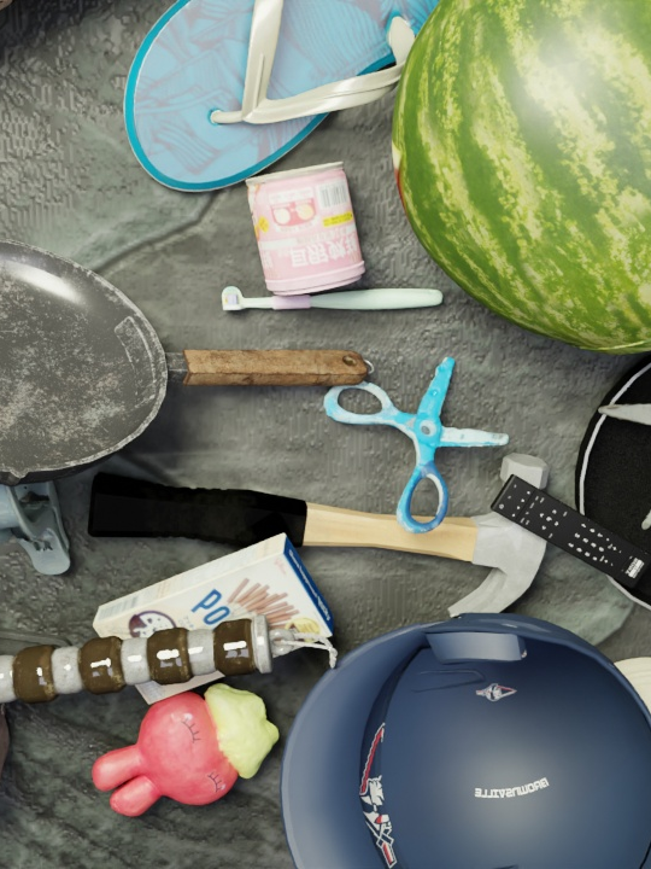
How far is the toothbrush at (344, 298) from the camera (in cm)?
77.2
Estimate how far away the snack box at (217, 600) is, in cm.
78.4
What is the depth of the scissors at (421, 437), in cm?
78.5
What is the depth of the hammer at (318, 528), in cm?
80.2
